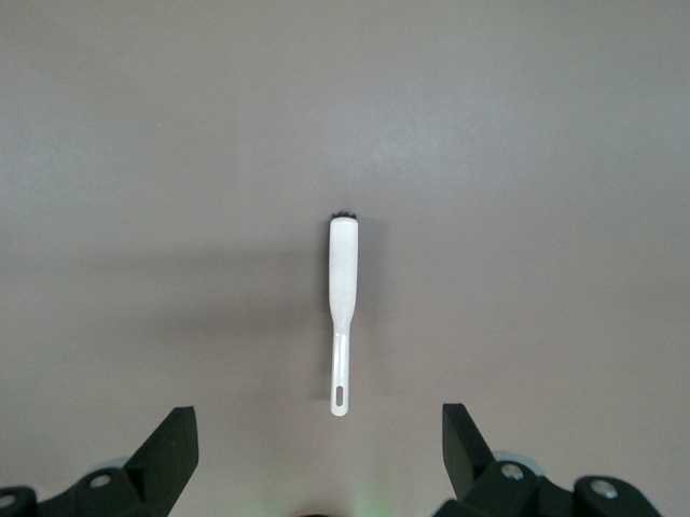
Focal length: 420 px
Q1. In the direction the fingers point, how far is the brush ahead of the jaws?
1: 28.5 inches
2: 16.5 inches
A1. 2

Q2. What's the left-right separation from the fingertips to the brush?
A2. 0.3 inches right

